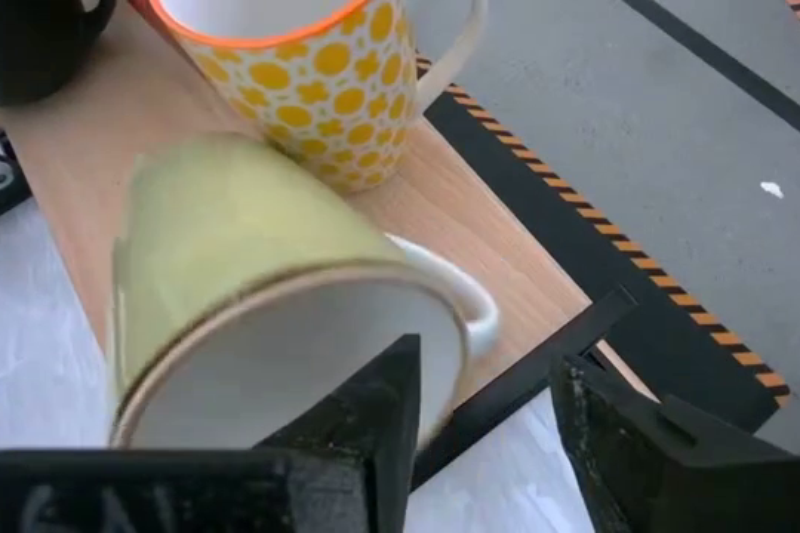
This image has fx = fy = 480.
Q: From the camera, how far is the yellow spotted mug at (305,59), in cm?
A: About 14.6 cm
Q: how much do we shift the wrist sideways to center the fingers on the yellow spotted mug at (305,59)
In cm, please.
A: 4.9 cm left
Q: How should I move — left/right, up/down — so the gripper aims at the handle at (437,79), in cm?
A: 0.8 cm left, 6.0 cm up
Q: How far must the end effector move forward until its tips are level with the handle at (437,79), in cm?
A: About 13.0 cm
